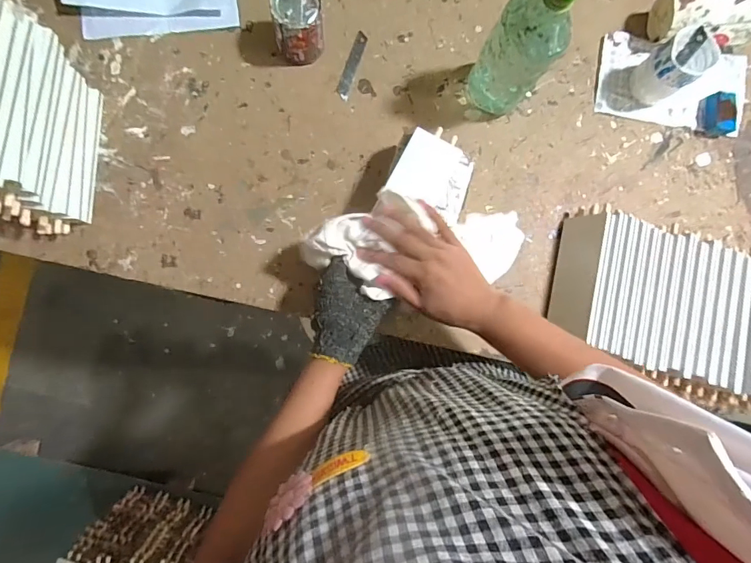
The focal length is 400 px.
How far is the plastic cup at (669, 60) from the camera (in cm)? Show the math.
Opposite edges: (631, 96), (713, 37)
Actual span ≈ 13.8 cm
Span in pixels = √((713 - 631)² + (96 - 37)²) = 101 px
Distance from the camera = focal length · actual span / span in pixels = 400 · 13.8 / 101 = 54.7 cm
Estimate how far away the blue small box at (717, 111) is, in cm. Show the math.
Opposite edges: (718, 91), (717, 137)
Actual span ≈ 6.6 cm
Span in pixels = √((718 - 717)² + (137 - 91)²) = 46 px
Distance from the camera = focal length · actual span / span in pixels = 400 · 6.6 / 46 = 57.4 cm
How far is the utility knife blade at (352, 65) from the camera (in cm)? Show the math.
Opposite edges: (363, 32), (340, 97)
Actual span ≈ 9.7 cm
Span in pixels = √((363 - 340)² + (97 - 32)²) = 69 px
Distance from the camera = focal length · actual span / span in pixels = 400 · 9.7 / 69 = 56.2 cm
